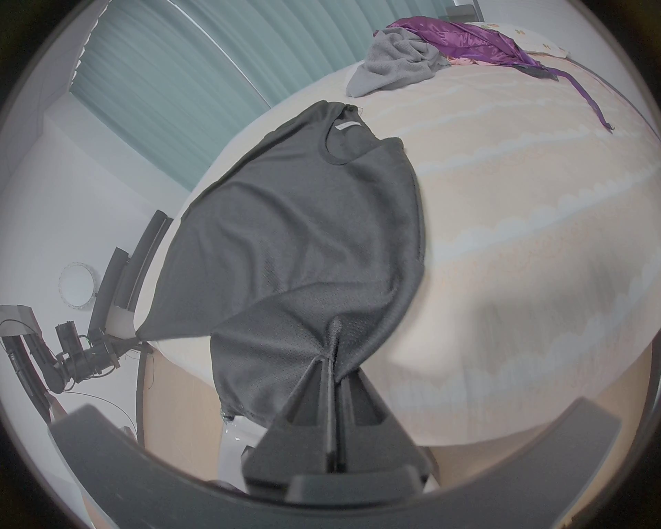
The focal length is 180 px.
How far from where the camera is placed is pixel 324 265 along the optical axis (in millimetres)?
127

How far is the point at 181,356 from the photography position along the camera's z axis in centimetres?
19.8

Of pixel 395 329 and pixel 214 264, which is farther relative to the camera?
pixel 214 264

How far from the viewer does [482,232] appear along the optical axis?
89 millimetres

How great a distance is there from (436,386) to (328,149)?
0.795 feet

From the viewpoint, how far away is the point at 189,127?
1.221 metres

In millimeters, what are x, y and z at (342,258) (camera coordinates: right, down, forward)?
(8, -4, 122)

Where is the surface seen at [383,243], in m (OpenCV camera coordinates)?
(0.034, -0.014, 0.112)

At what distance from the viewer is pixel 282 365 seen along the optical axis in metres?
0.106

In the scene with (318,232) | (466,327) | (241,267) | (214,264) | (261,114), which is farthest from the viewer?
(261,114)

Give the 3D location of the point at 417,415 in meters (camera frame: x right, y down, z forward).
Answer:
(0.045, 0.078, 0.069)

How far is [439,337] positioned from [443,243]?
5.6 cm

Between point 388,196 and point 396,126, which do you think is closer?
point 388,196

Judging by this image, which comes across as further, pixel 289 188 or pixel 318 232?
pixel 289 188

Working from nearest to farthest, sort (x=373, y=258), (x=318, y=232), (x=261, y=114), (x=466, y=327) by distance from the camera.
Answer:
(x=466, y=327)
(x=373, y=258)
(x=318, y=232)
(x=261, y=114)

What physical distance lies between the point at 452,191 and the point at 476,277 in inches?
2.64

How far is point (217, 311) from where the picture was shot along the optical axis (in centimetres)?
17.0

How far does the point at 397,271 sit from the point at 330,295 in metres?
0.044

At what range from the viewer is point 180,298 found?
23.1 cm

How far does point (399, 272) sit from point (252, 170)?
31.7cm

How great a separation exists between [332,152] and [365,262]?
15.3 centimetres

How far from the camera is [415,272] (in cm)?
9.3

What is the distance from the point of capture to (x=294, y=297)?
0.125 meters
